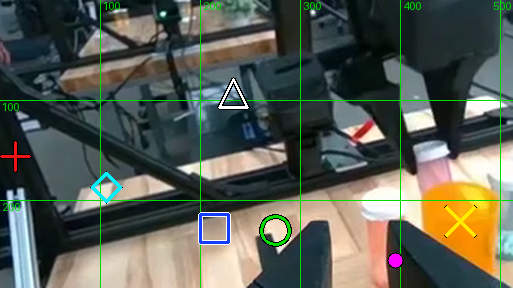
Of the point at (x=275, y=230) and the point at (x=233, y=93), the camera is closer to the point at (x=275, y=230).
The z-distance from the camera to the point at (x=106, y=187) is 846 mm.
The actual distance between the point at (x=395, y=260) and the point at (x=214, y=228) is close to 588 mm.
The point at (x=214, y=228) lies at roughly 669 mm from the camera.
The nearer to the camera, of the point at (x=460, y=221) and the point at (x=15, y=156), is the point at (x=460, y=221).
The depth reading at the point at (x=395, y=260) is 94 mm.
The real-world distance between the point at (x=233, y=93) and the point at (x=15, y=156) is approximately 2285 mm.
